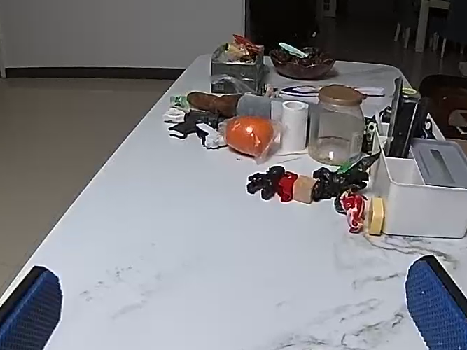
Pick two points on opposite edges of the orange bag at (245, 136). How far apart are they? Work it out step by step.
Physical size ≈ 10.7 cm
Endpoints: (224, 135), (275, 138)
Size in pixels = √((275 − 224)² + (138 − 135)²) = 51 px
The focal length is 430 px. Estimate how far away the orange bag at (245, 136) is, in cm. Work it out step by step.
Depth = focal length × physical size ÷ size in pixels = 430 × 10.7 ÷ 51 = 90.2 cm
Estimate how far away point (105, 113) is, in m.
3.042
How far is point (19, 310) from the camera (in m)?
0.094
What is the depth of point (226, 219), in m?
0.737
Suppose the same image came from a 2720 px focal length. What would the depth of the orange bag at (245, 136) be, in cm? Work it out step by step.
Depth = focal length × physical size ÷ size in pixels = 2720 × 10.7 ÷ 51 = 570.7 cm
